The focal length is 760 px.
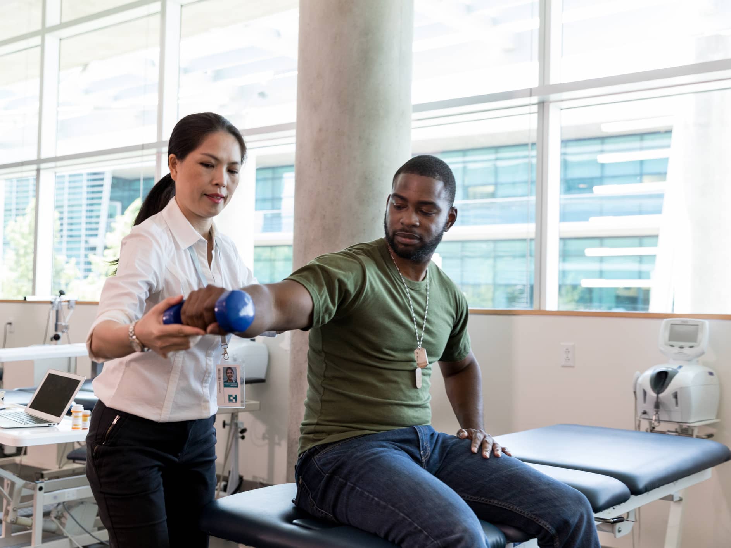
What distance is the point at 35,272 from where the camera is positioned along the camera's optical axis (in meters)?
6.43

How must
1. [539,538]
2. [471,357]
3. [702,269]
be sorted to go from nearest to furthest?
1. [539,538]
2. [471,357]
3. [702,269]

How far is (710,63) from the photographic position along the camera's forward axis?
3454 millimetres

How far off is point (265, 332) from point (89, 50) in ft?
18.4

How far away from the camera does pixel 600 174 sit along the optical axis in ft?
12.6

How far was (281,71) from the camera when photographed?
516cm

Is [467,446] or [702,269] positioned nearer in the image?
[467,446]

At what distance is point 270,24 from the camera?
207 inches

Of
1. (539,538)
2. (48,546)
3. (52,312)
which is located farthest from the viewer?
(52,312)

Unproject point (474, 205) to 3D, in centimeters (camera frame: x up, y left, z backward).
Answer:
(37, -60, -418)

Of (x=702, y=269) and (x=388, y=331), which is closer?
(x=388, y=331)

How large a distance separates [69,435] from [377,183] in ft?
5.69

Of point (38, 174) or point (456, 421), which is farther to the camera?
point (38, 174)

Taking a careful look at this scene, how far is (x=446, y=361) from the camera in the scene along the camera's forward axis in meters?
2.06

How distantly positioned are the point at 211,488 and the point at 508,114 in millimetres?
2921

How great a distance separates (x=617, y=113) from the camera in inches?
150

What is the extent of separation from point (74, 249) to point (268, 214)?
2126 mm

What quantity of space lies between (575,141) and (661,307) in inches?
37.4

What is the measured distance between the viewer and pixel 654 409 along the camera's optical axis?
2973mm

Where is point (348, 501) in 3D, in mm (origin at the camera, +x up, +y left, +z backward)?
(-463, 34, -1553)

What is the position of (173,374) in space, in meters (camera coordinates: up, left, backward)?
(-0.21, 0.39, -1.55)

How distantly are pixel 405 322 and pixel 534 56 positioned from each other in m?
2.70

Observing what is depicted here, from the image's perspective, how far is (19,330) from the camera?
6226mm
